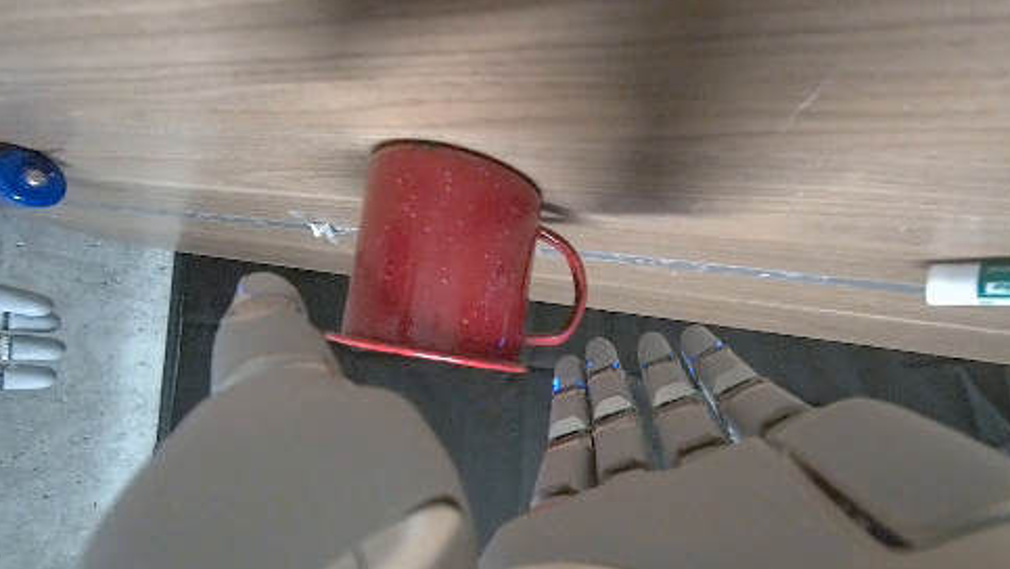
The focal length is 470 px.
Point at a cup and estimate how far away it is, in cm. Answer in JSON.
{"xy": [446, 249], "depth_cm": 18.2}
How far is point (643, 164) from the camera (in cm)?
17.3
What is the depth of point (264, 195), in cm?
31.5
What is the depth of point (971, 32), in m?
0.093
